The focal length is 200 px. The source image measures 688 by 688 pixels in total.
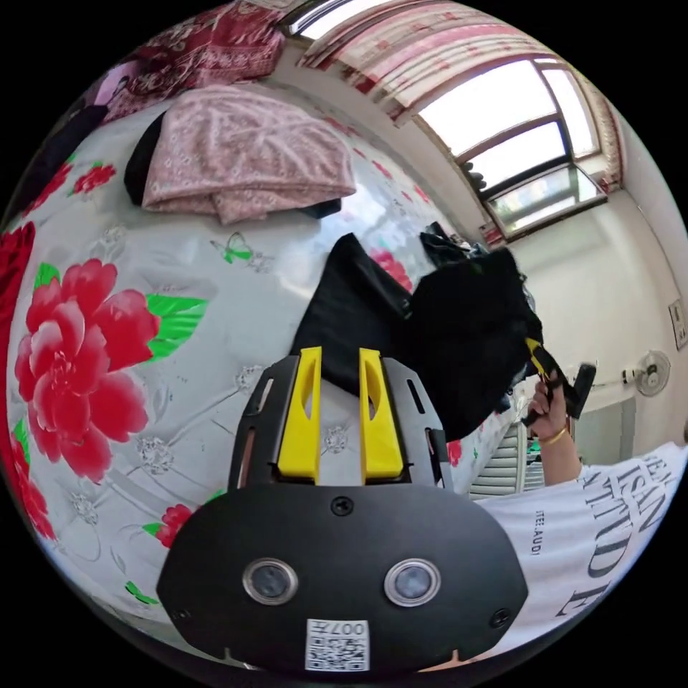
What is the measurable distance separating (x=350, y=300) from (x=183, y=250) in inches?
9.47

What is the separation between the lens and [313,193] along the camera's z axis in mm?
258

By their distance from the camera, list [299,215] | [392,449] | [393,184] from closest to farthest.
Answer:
[392,449] < [299,215] < [393,184]

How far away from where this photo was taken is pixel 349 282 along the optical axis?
0.32 meters

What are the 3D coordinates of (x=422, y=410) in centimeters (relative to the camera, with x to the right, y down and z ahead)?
(3.3, 2.7, 8.3)

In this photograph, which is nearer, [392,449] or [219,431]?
[392,449]

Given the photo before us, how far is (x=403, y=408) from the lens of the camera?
83 mm

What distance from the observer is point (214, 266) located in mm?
187

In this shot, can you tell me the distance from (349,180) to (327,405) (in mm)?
364

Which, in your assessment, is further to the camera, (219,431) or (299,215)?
(299,215)

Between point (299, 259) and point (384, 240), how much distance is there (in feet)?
1.00

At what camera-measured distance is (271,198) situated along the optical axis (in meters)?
0.22

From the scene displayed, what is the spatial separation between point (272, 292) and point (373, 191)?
24.01 inches

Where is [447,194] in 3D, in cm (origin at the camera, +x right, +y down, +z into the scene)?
(96.0, -146.5, 144.6)

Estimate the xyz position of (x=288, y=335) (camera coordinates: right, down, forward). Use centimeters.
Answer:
(-6.9, -1.5, 23.0)

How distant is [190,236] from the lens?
0.17m

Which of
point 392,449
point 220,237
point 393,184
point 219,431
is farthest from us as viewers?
point 393,184

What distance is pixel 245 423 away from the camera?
0.239 feet

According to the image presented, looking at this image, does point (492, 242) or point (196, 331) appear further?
point (492, 242)

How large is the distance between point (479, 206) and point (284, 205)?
2334 millimetres

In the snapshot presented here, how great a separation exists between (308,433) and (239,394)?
0.452 ft

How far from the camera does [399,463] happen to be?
0.06 metres

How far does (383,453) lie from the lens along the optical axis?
0.07 m
